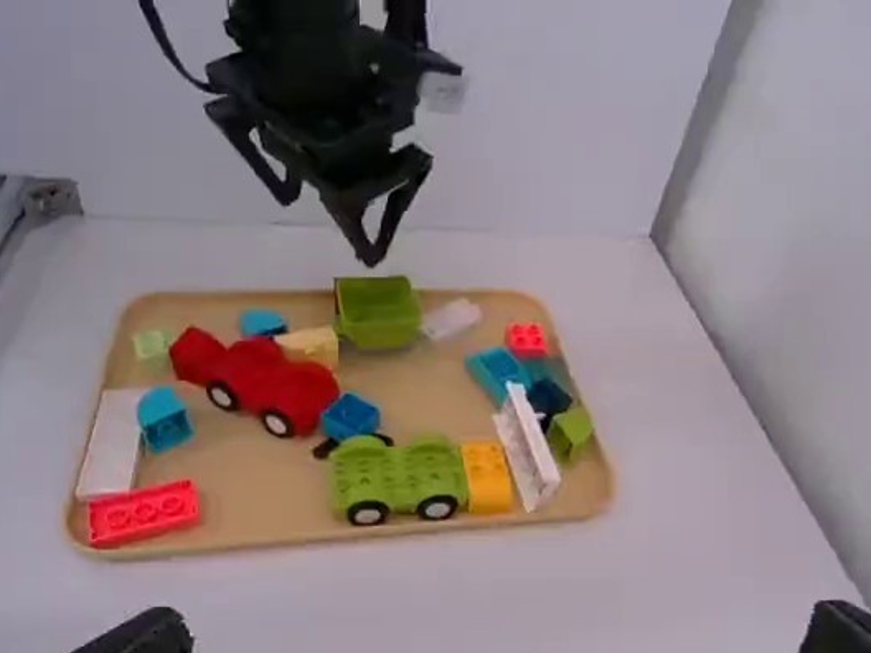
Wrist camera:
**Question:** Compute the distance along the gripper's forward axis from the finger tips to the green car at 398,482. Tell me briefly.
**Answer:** Roughly 312 mm ahead of the tips.

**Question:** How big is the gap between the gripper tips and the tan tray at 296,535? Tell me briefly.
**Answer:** Approximately 367 mm.

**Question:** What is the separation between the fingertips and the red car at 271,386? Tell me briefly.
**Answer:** About 425 mm.

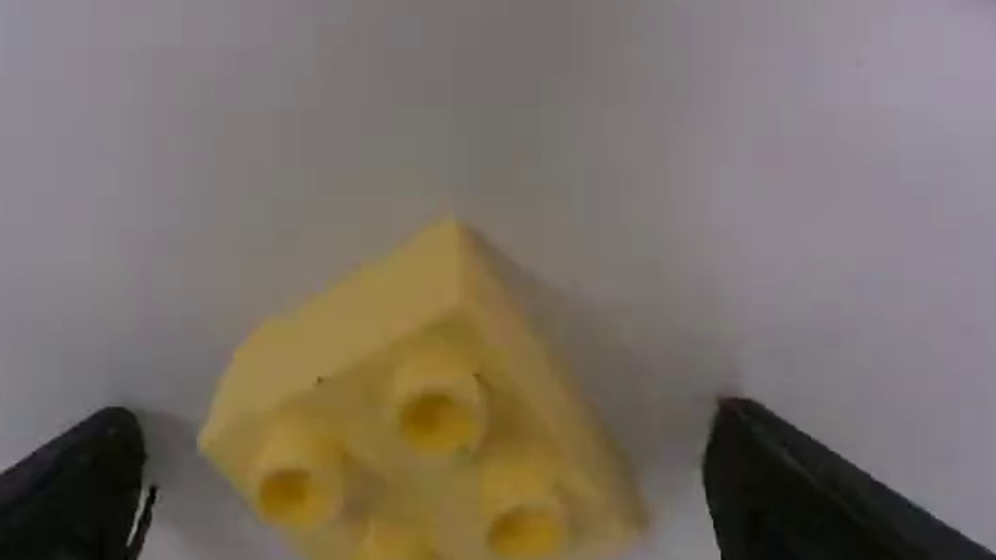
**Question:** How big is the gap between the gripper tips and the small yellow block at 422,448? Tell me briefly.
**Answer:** Approximately 25 mm.

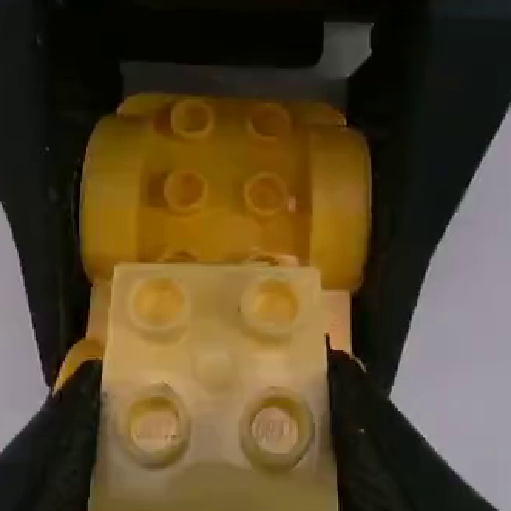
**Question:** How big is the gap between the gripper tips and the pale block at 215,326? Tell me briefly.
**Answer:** Approximately 12 mm.

